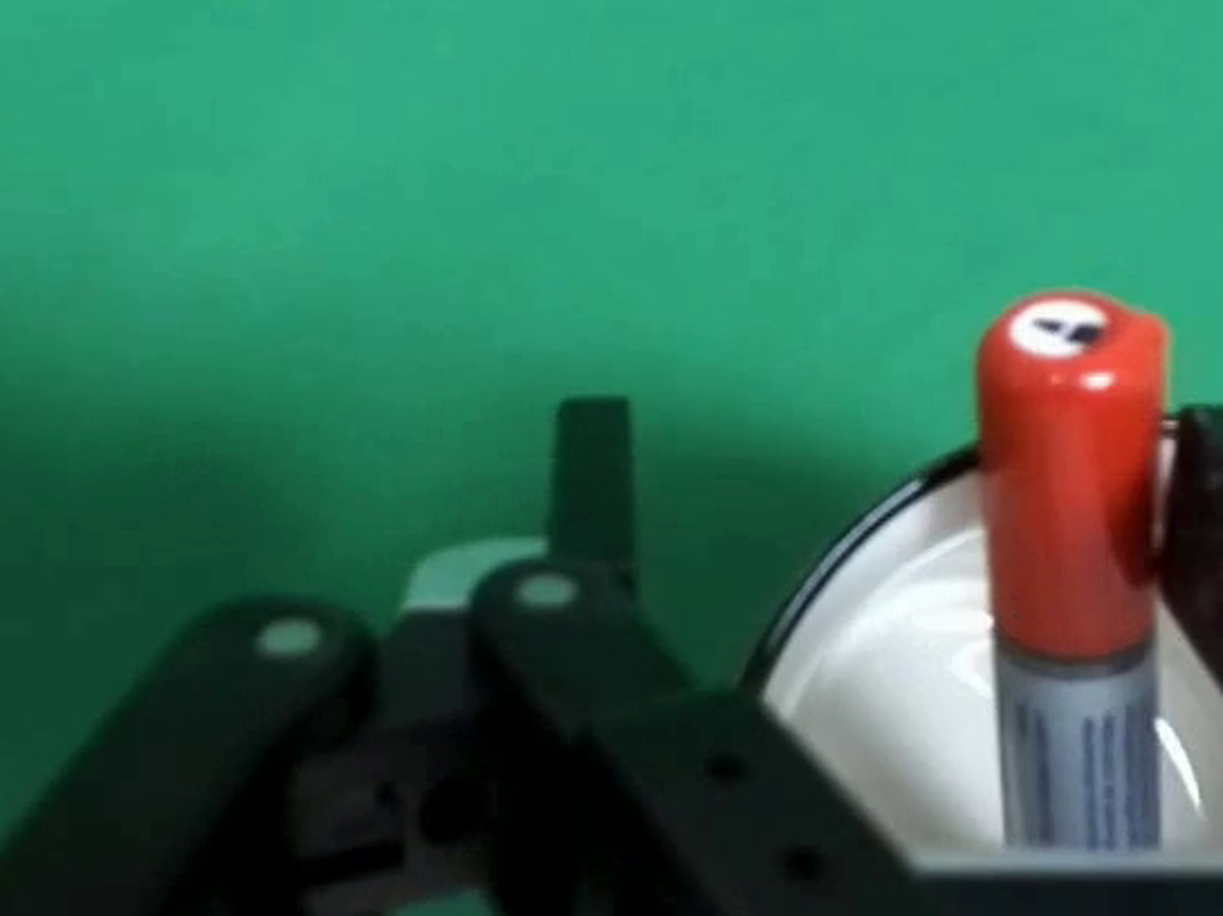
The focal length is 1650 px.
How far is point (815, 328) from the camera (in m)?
0.27
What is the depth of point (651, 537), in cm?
25.7
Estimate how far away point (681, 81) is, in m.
0.28
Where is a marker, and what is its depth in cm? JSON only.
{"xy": [1076, 479], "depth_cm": 16.2}
